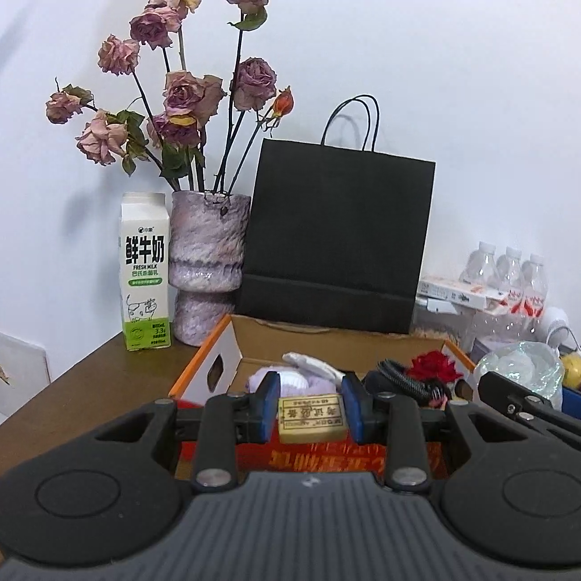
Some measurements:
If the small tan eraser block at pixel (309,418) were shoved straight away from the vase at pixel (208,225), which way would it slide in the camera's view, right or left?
right
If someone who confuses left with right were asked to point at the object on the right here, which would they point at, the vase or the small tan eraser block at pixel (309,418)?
the vase
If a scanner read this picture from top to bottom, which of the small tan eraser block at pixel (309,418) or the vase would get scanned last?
the small tan eraser block
